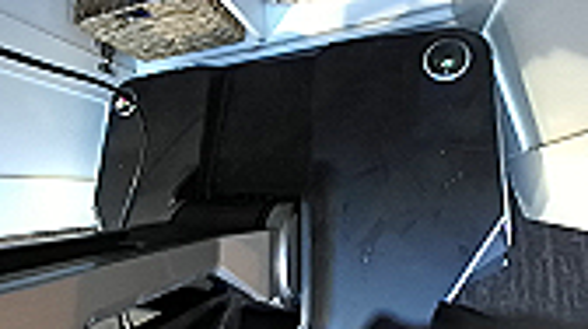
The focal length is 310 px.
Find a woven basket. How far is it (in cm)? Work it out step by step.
Pixel: (159, 29)
Opposite edges: (85, 29), (243, 29)
Span in the image = 243 - 85 = 158 px
Physical span ~ 32.6 cm
Depth = focal length * physical span / span in the image = 310 * 32.6 / 158 = 64.0 cm
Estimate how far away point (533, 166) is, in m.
0.429
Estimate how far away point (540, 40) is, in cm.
34.0
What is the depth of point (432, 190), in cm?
37.3
